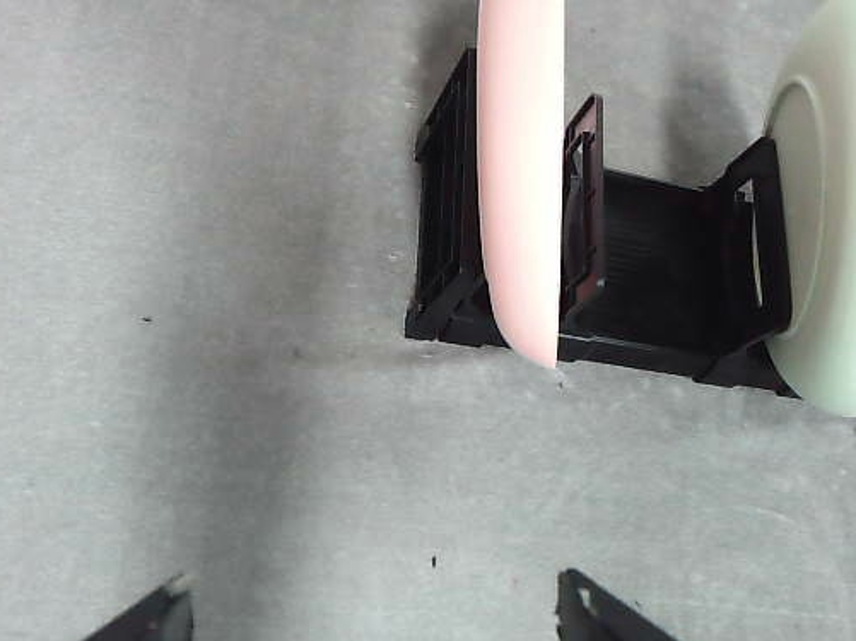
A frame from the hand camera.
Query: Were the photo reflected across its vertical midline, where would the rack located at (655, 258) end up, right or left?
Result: left
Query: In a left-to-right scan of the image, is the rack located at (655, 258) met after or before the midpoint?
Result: after
